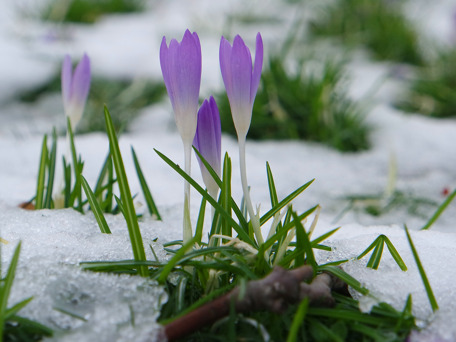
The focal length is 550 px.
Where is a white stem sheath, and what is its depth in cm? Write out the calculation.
Pixel: (246, 193)
Endpoints: (238, 136), (260, 245)
Apparent size = √((260 - 238)² + (245 - 136)²) = 111 px
Physical size ≈ 4.8 cm
Distance from the camera = focal length · physical size / apparent size = 550 · 4.8 / 111 = 23.8 cm
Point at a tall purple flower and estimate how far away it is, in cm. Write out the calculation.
Pixel: (183, 100)
Endpoints: (184, 32), (189, 239)
Apparent size = √((189 - 184)² + (239 - 32)²) = 207 px
Physical size ≈ 8.4 cm
Distance from the camera = focal length · physical size / apparent size = 550 · 8.4 / 207 = 22.3 cm
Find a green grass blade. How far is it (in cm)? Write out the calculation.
Pixel: (125, 195)
Endpoints: (105, 107), (144, 275)
Apparent size = √((144 - 105)² + (275 - 107)²) = 172 px
Physical size ≈ 7.3 cm
Distance from the camera = focal length · physical size / apparent size = 550 · 7.3 / 172 = 23.3 cm
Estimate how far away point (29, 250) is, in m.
0.250
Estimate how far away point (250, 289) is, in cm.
21.1
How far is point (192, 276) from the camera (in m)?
0.236
